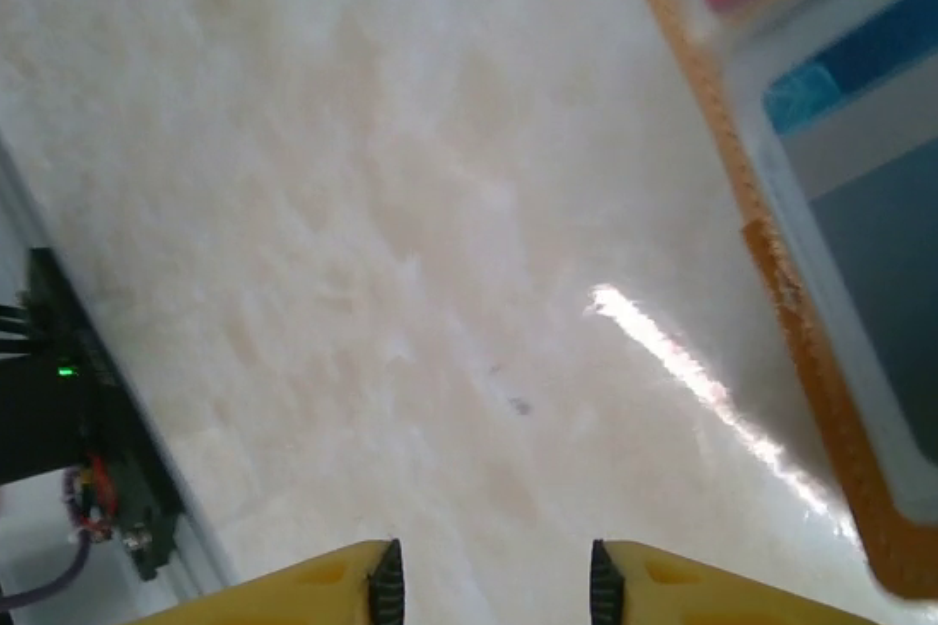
- fingertips to the card holder @ x=832, y=390, forward component along the approach axis only? No need to be exact.
- 16 mm
- Determine the left-right offset of the card holder @ x=832, y=390 from the fingertips. No need to be exact.
- 50 mm right
